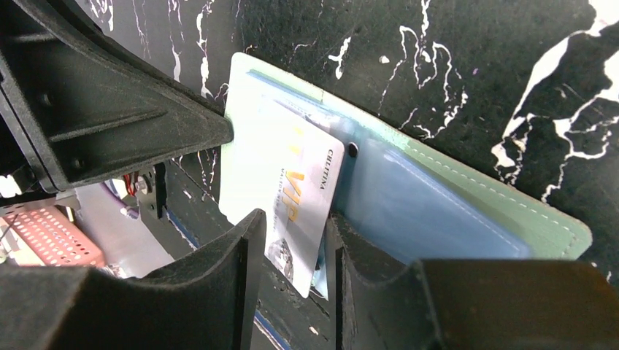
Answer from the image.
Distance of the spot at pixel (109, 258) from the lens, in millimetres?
573
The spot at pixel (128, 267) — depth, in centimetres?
50.0
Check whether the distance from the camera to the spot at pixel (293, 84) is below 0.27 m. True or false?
True
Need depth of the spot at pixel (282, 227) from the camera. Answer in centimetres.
16.0
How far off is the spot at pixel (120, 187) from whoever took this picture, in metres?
0.381
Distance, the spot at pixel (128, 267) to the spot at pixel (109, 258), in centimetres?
10.7
